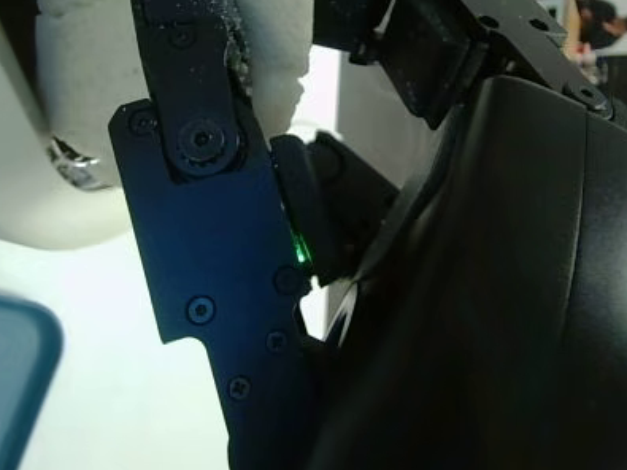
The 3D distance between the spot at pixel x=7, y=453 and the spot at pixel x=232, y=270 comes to 12.3in.
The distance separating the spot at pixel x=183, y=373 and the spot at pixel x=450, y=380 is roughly 15.6in.
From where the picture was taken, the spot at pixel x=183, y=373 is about 16.5in away.
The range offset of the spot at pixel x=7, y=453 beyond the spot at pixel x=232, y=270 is 9.1in.
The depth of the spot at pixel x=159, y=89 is 2.9in.
